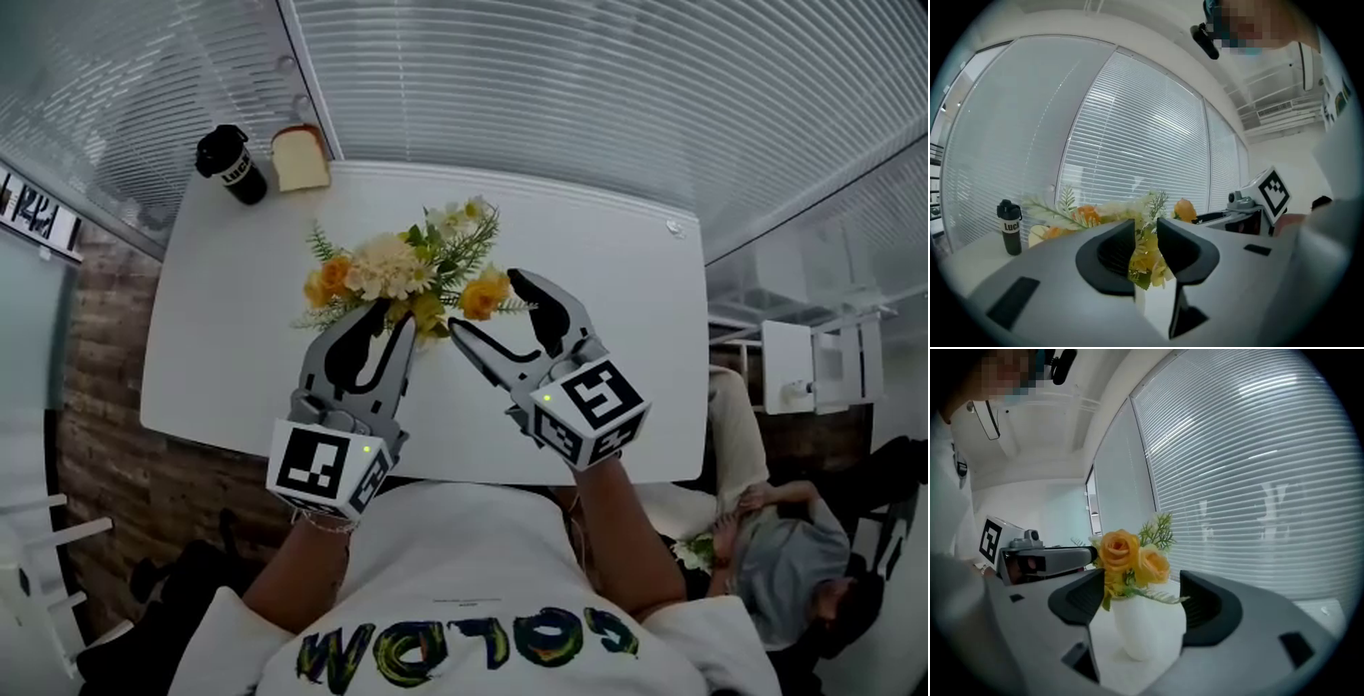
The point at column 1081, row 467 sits 204 centimetres from the camera.
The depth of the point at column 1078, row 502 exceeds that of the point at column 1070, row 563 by 194 centimetres.
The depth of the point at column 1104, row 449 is 105 centimetres.
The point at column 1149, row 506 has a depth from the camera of 64 centimetres.
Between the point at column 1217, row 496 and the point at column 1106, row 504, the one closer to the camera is the point at column 1217, row 496.
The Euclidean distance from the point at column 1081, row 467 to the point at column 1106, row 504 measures 172 centimetres.
